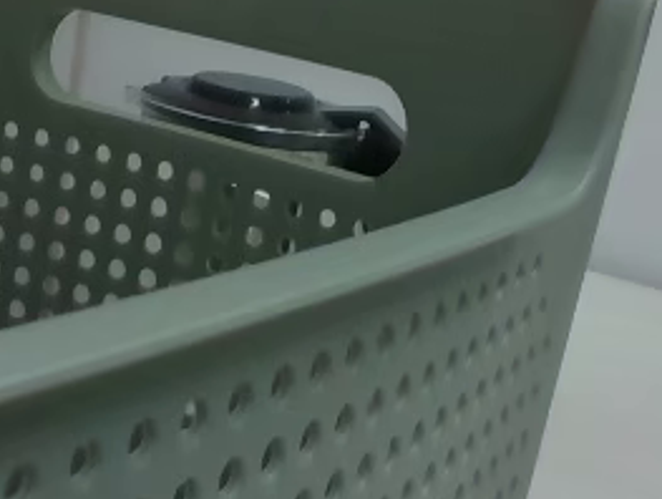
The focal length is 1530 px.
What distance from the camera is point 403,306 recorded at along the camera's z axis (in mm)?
223

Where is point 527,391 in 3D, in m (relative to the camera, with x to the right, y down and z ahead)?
(0.038, 0.028, 0.304)

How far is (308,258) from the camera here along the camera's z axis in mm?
187

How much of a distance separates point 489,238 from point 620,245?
0.712 metres

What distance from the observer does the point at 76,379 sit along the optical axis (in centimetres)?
13.9

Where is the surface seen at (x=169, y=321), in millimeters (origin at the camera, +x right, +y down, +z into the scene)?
(-16, 7, 154)

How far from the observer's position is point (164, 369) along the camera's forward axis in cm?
16.6

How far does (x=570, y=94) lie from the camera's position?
0.273m

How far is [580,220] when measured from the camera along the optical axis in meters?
0.304

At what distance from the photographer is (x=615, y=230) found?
91.9cm

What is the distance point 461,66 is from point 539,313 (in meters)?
0.088

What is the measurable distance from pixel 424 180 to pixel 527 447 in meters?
0.080

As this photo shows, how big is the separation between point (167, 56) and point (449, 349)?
42.9 cm

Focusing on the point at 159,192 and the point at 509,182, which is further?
the point at 159,192

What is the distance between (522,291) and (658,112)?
644 mm

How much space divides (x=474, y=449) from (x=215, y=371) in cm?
11.2

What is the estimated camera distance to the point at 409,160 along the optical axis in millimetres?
374

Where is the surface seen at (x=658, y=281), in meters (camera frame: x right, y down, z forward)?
(0.187, 0.019, 0.912)

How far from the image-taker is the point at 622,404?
0.676 m
